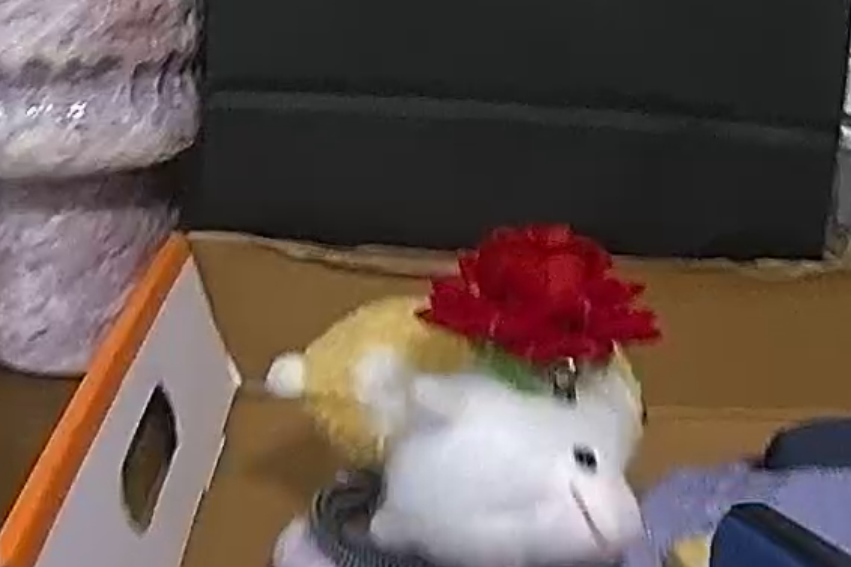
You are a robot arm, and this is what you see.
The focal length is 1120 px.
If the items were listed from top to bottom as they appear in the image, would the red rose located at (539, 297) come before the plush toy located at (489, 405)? yes
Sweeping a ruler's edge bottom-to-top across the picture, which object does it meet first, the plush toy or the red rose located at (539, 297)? the plush toy
